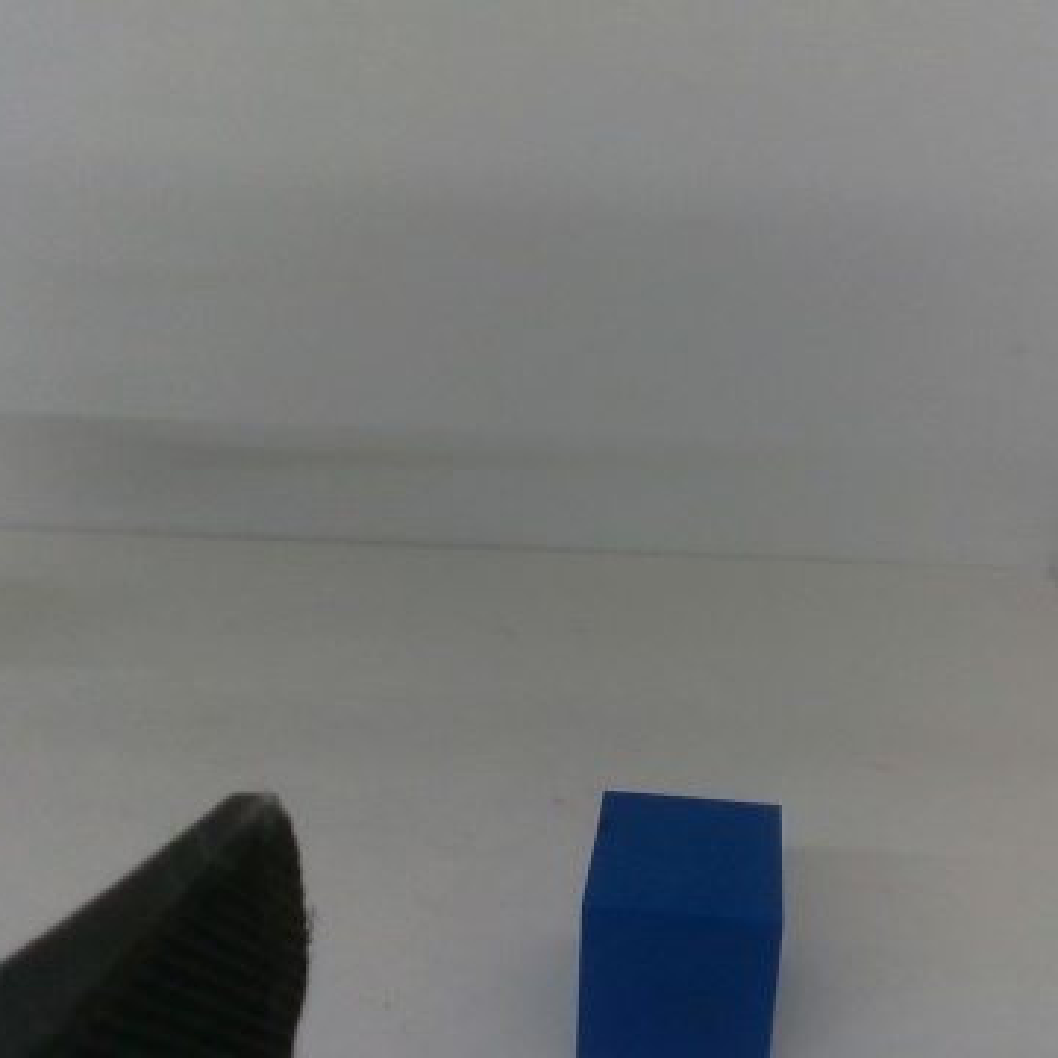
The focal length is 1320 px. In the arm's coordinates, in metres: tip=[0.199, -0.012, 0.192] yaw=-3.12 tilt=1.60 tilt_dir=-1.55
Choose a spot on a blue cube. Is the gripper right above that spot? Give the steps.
Blue cube: at (686, 918)
Going straight down, the gripper lands: below the picture
Offset right in the picture ≈ 0.010 m
Offset up in the picture ≈ 0.174 m
Picture right, in the arm's axes = (cos(yaw), sin(yaw)) = (cos(-3.12), sin(-3.12)) = (-1.000, -0.022)
Picture up, in the arm's axes = (-sin(yaw), cos(yaw)) = (0.022, -1.000)
Move = offset right × picture right + offset up × picture up = 0.010 × (-1.000, -0.022) + 0.174 × (0.022, -1.000) = (-0.006, -0.174) m
Goal = tip + move = (0.199, -0.012) + (-0.006, -0.174) = (0.193, -0.186) m
Length of the move = √((-0.006)² + (-0.174)²) = 0.174 m
Lined up (within 0.02 m)? 0.174 ≥ 0.02, so no
